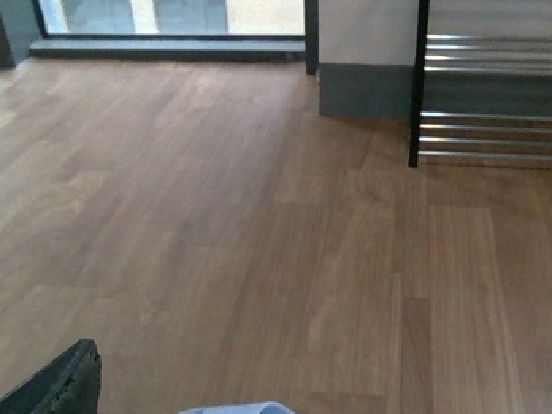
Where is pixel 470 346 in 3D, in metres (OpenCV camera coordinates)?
(0.248, 0.178, 0.789)

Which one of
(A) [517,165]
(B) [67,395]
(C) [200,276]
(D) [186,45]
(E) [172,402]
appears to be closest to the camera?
(B) [67,395]

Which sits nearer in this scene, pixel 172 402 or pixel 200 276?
pixel 172 402

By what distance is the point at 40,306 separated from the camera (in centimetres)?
90.9

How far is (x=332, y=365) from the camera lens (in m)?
0.778

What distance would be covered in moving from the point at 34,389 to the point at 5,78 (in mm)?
1901

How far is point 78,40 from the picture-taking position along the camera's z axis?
2019mm

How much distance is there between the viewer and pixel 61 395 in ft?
0.278

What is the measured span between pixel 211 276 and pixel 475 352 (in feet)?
1.280

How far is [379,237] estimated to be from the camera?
39.78 inches

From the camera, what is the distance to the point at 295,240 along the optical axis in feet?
3.324

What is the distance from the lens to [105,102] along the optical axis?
5.289ft

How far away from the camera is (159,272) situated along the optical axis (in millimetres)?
959

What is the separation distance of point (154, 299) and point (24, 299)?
0.630ft

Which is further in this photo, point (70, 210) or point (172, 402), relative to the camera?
point (70, 210)

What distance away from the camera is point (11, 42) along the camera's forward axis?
1.940 m

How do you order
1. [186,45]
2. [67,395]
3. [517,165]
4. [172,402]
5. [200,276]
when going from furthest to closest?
[186,45], [517,165], [200,276], [172,402], [67,395]

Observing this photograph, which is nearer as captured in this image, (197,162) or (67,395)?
(67,395)

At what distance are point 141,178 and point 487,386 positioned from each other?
76.0 centimetres

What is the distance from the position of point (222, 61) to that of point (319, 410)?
1339 mm

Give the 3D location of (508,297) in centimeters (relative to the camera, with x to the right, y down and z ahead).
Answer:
(32.6, 12.7, 86.4)

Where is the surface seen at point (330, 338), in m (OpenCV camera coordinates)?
(0.072, 0.172, 0.817)

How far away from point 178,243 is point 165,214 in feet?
0.318
